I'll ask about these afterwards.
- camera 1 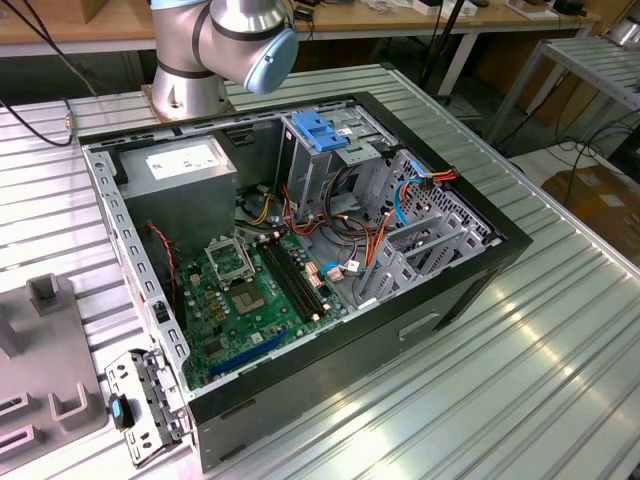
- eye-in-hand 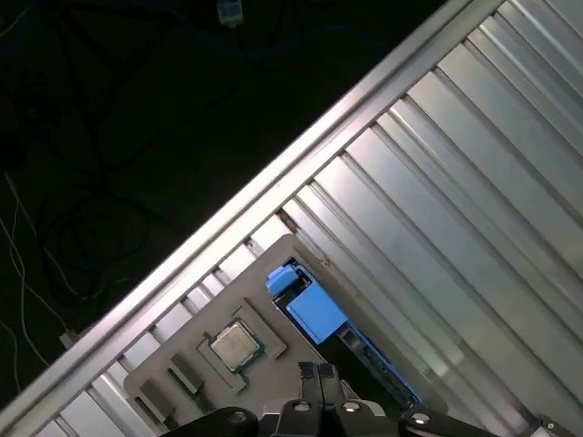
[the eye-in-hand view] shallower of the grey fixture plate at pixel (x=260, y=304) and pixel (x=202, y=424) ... pixel (x=202, y=424)
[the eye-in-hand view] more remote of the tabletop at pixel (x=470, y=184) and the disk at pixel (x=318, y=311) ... the tabletop
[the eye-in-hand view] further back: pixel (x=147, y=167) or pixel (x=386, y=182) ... pixel (x=147, y=167)
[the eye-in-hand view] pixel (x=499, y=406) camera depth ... 35.5cm
